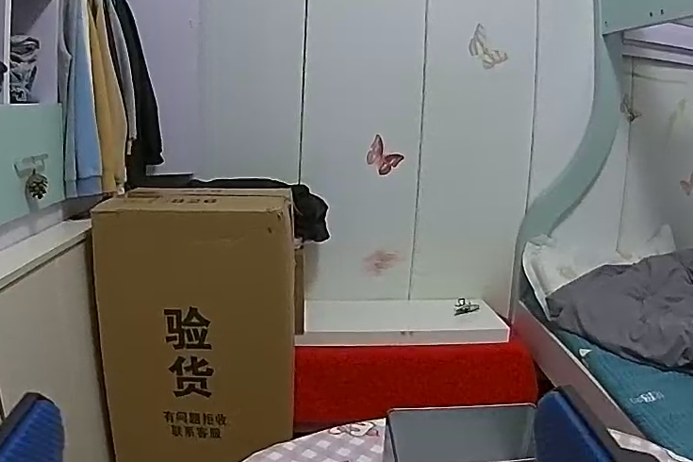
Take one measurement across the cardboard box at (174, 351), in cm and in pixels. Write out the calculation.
Actual size ~ 45.0 cm
Opposite edges: (101, 356), (293, 345)
Size in the image = sqrt((293 - 101)**2 + (356 - 345)**2) = 192 px
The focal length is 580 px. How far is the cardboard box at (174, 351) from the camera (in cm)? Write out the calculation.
Distance from the camera = focal length * actual size / size in the image = 580 * 45.0 / 192 = 135.9 cm
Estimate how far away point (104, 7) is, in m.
1.43
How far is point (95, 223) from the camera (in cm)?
122.5
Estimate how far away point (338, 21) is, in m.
1.81
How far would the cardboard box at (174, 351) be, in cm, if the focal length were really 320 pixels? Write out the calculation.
Distance from the camera = focal length * actual size / size in the image = 320 * 45.0 / 192 = 75.0 cm
